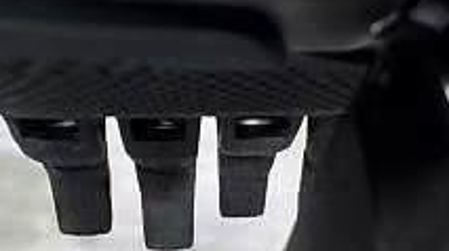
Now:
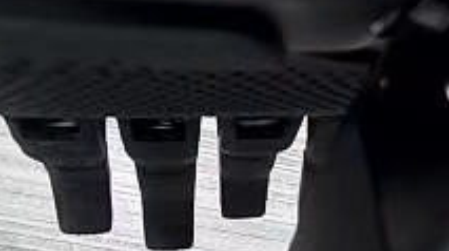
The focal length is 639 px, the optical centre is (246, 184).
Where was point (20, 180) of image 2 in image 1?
out of view
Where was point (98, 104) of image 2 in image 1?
on the gripper
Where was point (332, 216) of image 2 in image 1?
on the gripper
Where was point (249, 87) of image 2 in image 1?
on the gripper
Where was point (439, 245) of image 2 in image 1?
on the gripper
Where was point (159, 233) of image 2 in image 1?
on the gripper
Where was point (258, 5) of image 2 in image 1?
on the gripper
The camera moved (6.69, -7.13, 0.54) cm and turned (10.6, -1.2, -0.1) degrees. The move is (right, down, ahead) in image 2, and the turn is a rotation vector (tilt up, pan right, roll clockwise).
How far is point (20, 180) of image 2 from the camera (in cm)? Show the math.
Match in image 1: out of view, so can't triangulate
Estimated depth ≈ 65.3 cm
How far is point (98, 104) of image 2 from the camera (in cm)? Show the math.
Match in image 1: it moves with the camera, so can't triangulate
Estimated depth ≈ 9.8 cm
